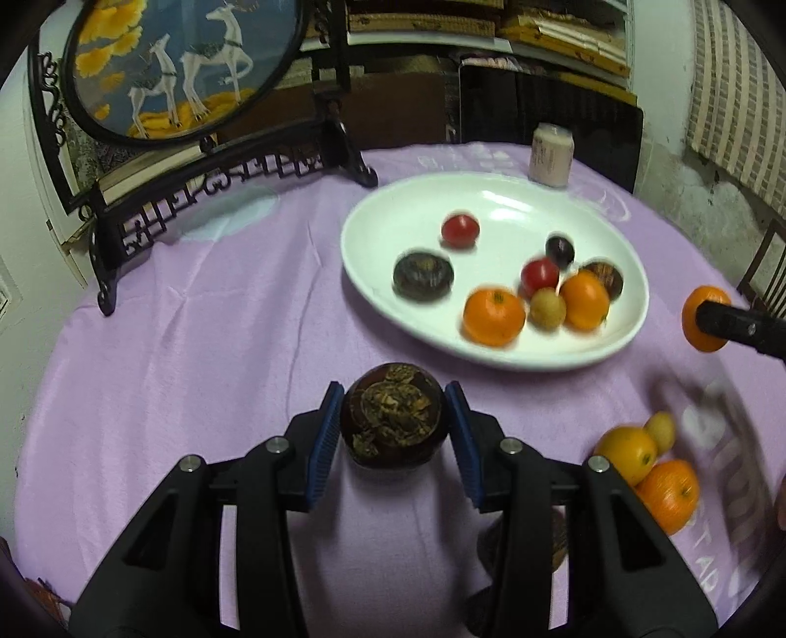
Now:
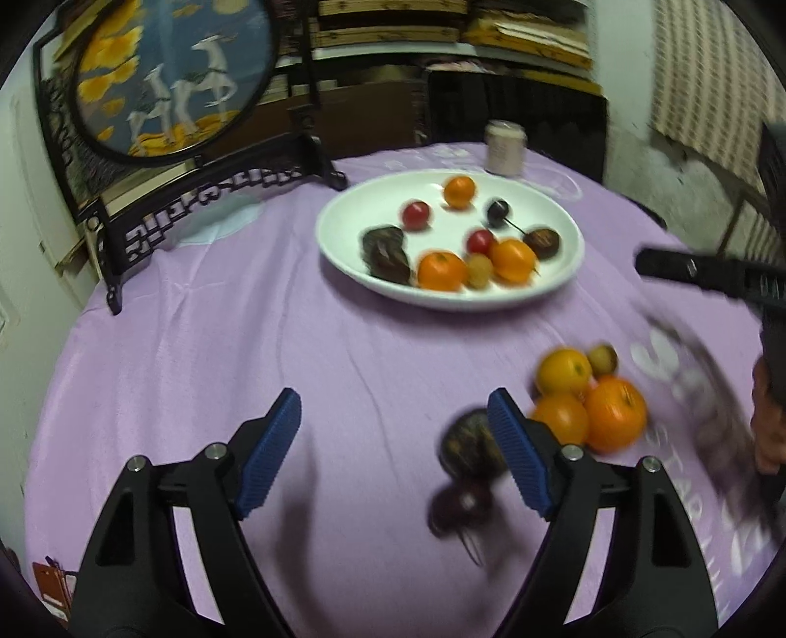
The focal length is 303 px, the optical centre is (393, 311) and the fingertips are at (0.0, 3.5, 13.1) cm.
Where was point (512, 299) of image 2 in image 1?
[575, 362]
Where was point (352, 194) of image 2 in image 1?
[385, 196]
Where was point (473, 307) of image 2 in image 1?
[530, 367]
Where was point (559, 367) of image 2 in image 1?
[625, 453]
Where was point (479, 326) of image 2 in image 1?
[533, 385]
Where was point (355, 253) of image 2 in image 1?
[387, 278]
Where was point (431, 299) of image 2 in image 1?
[480, 354]
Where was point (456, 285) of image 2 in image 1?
[512, 337]
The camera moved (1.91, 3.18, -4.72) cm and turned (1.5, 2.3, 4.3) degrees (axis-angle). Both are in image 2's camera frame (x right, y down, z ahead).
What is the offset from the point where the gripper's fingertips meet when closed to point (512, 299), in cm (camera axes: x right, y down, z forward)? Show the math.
Same point in image 1: (575, 362)
Lens distortion: too large to triangulate
Depth by eye ≈ 18.8 cm
Right of the camera ≈ 7.8 cm
Down from the camera ≈ -0.8 cm
Offset = (right, down, depth) - fingertips = (7.8, -0.8, 18.8) - (0.0, 3.5, 13.1) = (7.8, -4.3, 5.7) cm
Between the fingers? no
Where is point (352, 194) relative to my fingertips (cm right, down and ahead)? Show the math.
Same point in image 1: (385, 196)
Lens distortion: too large to triangulate
Depth by eye ≈ 32.5 cm
Right of the camera ≈ -4.6 cm
Down from the camera ≈ -13.3 cm
Offset = (right, down, depth) - fingertips = (-4.6, -13.3, 32.5) - (0.0, 3.5, 13.1) = (-4.6, -16.8, 19.4) cm
Between the fingers? no
